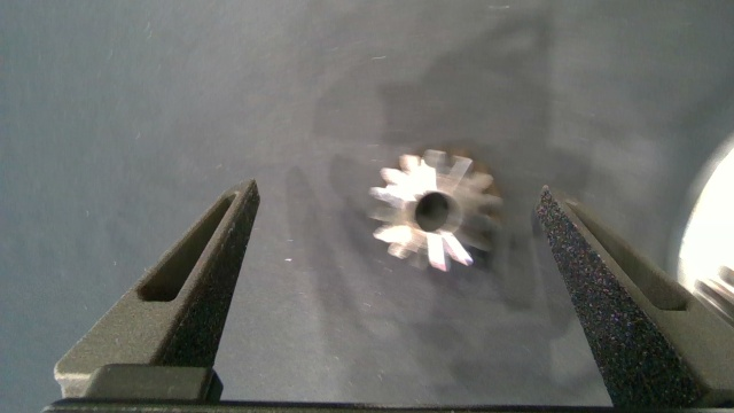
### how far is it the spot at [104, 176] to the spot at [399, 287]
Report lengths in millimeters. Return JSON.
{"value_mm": 153}

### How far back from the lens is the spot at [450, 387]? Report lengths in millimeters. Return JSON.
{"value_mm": 175}

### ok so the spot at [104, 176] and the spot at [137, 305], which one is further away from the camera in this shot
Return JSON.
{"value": "spot at [104, 176]"}

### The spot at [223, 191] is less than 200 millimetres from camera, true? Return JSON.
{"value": true}

